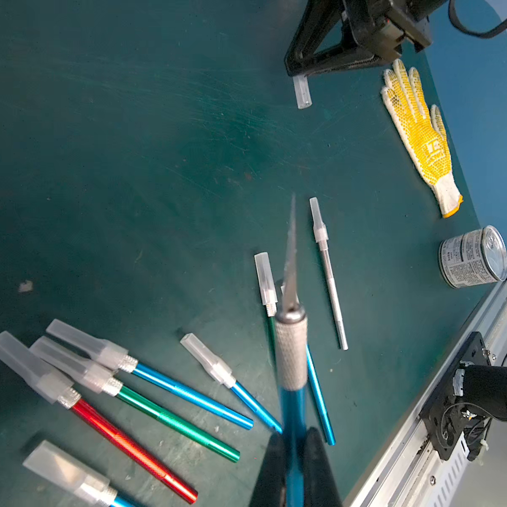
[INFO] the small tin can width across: 3.8 in.
